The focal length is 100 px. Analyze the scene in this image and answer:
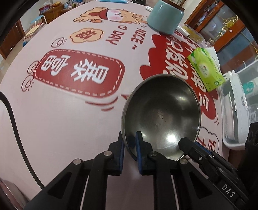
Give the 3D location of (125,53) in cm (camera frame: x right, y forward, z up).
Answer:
(-0.7, 19.5, 12.2)

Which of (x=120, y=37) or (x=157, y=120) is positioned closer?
(x=157, y=120)

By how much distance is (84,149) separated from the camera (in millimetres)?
131

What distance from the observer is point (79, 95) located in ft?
0.49

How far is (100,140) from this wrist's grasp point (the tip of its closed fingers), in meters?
0.04

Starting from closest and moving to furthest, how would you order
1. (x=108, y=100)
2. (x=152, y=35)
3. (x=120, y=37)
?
(x=108, y=100)
(x=120, y=37)
(x=152, y=35)

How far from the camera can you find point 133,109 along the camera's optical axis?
120mm

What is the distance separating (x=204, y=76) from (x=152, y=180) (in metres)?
0.30

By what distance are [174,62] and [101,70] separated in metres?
0.19

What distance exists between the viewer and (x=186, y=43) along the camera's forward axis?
29.6cm

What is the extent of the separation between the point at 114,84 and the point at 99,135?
90 millimetres

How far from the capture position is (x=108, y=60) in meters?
0.18

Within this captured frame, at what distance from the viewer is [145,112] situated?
0.433 feet

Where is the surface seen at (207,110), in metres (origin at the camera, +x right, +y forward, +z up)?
(0.221, 0.214, -0.004)

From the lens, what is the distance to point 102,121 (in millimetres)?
149

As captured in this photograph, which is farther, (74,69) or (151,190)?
(74,69)

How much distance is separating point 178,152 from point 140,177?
0.247 feet

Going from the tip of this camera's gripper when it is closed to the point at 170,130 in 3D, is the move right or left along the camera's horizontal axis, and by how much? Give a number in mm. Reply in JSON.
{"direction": "right", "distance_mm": 62}

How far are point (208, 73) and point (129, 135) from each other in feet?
0.92

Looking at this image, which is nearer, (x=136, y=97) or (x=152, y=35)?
(x=136, y=97)

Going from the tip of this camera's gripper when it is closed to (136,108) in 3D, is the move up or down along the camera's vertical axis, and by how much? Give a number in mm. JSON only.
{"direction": "up", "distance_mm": 36}

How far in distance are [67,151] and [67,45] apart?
0.764ft

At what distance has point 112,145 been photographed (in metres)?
0.09

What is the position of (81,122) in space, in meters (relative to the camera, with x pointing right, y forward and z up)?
(-0.073, 0.140, -0.020)

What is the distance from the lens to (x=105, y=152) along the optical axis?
0.08 metres

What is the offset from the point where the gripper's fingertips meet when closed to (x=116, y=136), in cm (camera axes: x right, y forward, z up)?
(-1.7, 1.7, -0.6)

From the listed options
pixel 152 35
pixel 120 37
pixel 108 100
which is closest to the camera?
pixel 108 100
